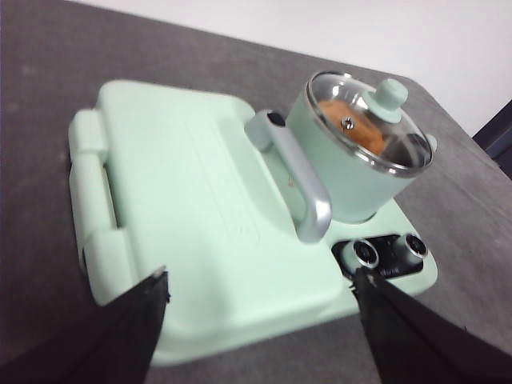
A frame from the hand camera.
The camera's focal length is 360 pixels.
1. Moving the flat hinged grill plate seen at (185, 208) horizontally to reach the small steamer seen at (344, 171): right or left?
right
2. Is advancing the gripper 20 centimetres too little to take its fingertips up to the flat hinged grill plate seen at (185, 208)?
no
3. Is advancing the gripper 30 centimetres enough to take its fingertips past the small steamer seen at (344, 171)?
yes
